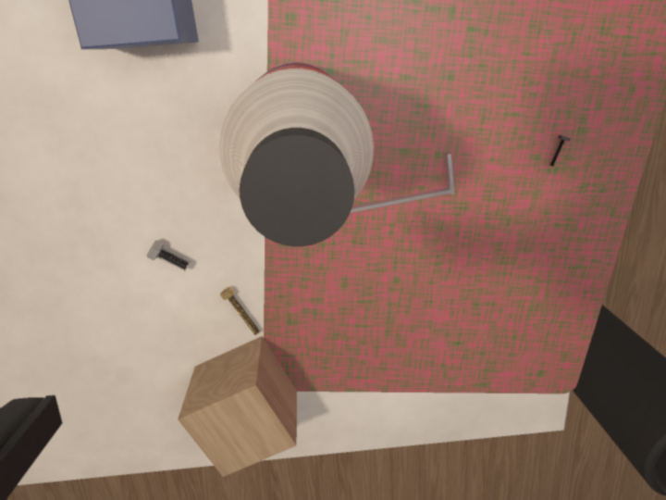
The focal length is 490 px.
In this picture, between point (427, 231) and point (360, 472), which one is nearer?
point (427, 231)

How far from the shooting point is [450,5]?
274 millimetres

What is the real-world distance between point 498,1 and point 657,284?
138.4 centimetres

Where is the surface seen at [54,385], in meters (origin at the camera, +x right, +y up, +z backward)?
(-0.202, -0.098, -0.352)

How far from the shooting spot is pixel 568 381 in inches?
15.06

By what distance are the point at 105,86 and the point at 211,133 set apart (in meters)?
0.063

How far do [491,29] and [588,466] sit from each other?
69.22 inches

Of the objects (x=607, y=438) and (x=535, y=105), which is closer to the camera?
(x=535, y=105)

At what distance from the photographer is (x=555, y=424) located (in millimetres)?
399

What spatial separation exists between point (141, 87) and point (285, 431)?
8.92 inches

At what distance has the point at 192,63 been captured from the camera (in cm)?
27.6

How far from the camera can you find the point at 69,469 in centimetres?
38.3

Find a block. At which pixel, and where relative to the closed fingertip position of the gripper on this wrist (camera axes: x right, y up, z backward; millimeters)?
(240,407), offset (-67, -74, -222)

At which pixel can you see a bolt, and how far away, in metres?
(166, 256), 0.311 metres

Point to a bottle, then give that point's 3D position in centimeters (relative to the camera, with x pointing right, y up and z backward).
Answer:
(296, 162), at (-0.9, 2.2, -12.3)

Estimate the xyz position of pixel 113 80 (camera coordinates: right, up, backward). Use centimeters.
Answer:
(-12.5, 9.7, -27.7)

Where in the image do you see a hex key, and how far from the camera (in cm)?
(416,196), 31.2 cm

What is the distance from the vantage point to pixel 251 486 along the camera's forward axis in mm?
1550

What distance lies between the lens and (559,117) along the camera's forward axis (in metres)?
0.302

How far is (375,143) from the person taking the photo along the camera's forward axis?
0.301 metres

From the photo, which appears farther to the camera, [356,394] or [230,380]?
[356,394]
